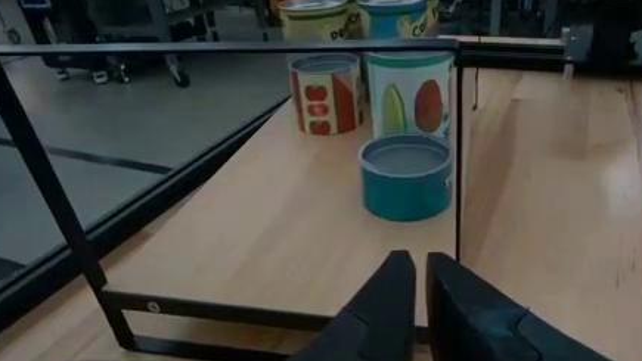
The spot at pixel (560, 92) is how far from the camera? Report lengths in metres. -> Its depth is about 0.59 m.
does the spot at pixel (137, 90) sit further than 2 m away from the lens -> yep
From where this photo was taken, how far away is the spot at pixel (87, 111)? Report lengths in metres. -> I'd say 3.43 m.
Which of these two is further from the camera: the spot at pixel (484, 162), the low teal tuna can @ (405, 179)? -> The spot at pixel (484, 162) sits farther back.
